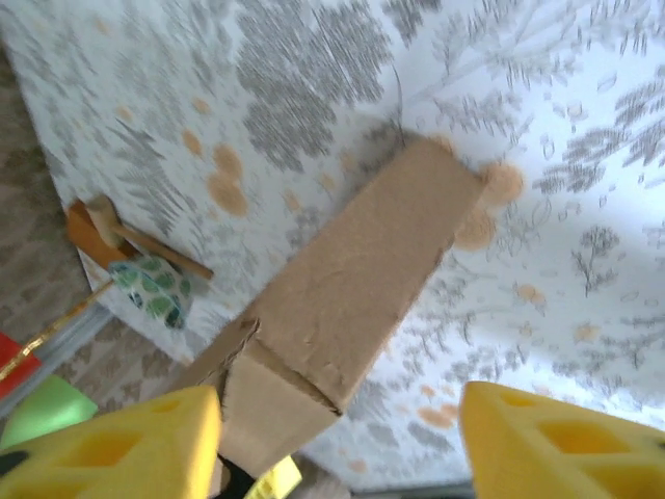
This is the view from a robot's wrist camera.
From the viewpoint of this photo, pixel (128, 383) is 898mm away.
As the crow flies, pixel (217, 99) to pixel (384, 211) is 181mm.
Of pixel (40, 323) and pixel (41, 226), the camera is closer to pixel (41, 226).
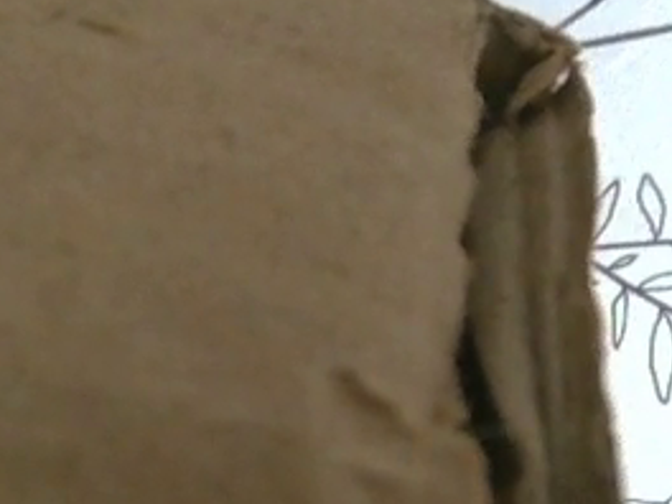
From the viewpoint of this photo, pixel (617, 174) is 95mm away.
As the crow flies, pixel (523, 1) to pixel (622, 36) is 9mm.
